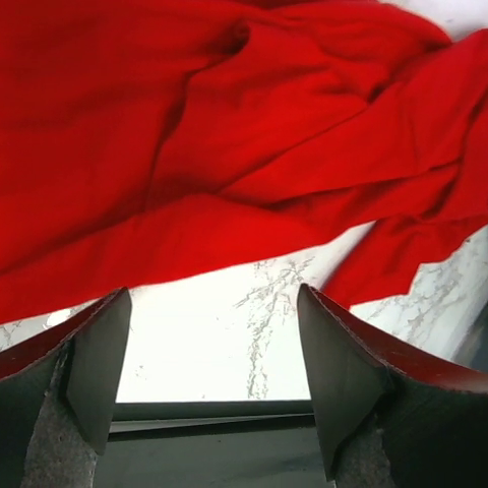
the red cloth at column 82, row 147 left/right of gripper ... left
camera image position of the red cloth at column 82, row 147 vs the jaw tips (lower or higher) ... higher
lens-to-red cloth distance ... 8 inches
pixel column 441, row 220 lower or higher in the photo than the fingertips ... higher
